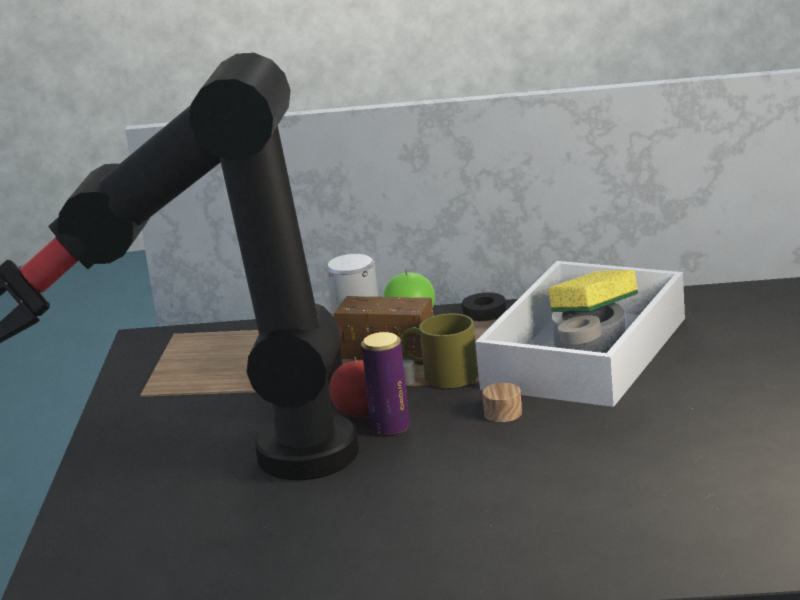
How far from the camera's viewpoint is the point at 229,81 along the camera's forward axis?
2.228 meters

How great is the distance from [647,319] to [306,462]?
0.546 m

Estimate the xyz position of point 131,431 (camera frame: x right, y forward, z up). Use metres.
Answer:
(-0.377, 2.611, -0.185)

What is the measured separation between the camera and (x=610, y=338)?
266.5 cm

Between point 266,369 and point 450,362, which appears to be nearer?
point 266,369

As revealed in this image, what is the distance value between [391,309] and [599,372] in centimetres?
35.6

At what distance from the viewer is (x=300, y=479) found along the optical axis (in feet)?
7.956

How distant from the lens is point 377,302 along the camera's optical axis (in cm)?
274.8

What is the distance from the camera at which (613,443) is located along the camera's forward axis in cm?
243.4

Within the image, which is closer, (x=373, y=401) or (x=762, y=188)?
(x=373, y=401)

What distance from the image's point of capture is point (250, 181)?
2.295 meters

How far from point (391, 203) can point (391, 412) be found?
0.772 metres

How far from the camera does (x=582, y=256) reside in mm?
3229

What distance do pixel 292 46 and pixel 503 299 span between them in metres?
2.459

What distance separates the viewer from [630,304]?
9.169 ft

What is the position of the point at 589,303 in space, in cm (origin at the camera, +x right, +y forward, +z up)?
(26.9, 264.1, -0.5)

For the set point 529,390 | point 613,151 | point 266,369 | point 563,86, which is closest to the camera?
point 266,369
